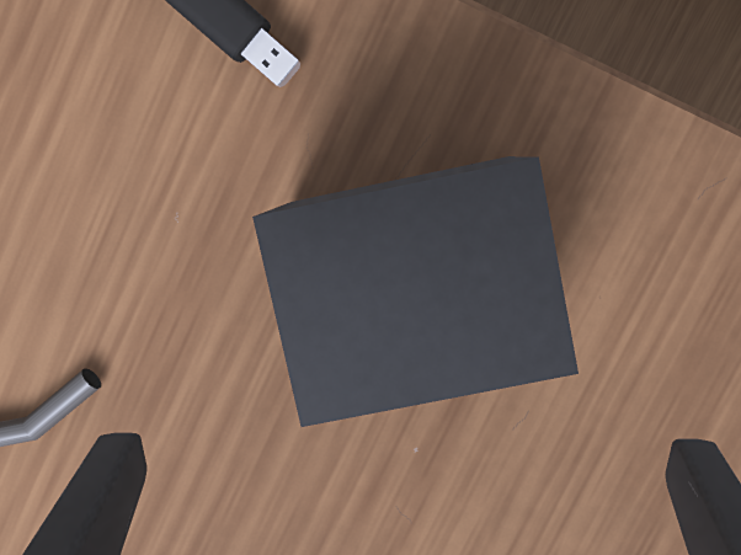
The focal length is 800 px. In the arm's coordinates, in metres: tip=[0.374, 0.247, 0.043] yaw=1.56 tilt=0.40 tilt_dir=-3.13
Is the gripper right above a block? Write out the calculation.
Block: pixel (417, 289)
Going straight down, the gripper lands at: (407, 369)
Offset right in the image ≈ 0.002 m
Offset up in the image ≈ 0.016 m
Image right, in the arm's axes = (cos(yaw), sin(yaw)) = (cos(1.56), sin(1.56)) = (0.011, 1.000)
Image up, in the arm's axes = (-sin(yaw), cos(yaw)) = (-1.000, 0.011)
Move = offset right × image right + offset up × image up = 0.002 × (0.011, 1.000) + 0.016 × (-1.000, 0.011) = (-0.016, 0.002) m
Goal = tip + move = (0.374, 0.247) + (-0.016, 0.002) = (0.358, 0.249) m
Length of the move = √((-0.016)² + 0.002²) = 0.016 m
Lined up (within 0.02 m)? 0.016 < 0.02, so yes
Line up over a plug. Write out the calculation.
Plug: pixel (220, 16)
Going straight down, the gripper lands at: (407, 369)
Offset right in the image ≈ -0.045 m
Offset up in the image ≈ 0.076 m
Image right, in the arm's axes = (cos(yaw), sin(yaw)) = (cos(1.56), sin(1.56)) = (0.011, 1.000)
Image up, in the arm's axes = (-sin(yaw), cos(yaw)) = (-1.000, 0.011)
Move = offset right × image right + offset up × image up = -0.045 × (0.011, 1.000) + 0.076 × (-1.000, 0.011) = (-0.076, -0.044) m
Goal = tip + move = (0.374, 0.247) + (-0.076, -0.044) = (0.298, 0.203) m
Length of the move = √((-0.076)² + (-0.044)²) = 0.088 m
Lined up already (within 0.02 m)? 0.088 ≥ 0.02, so no
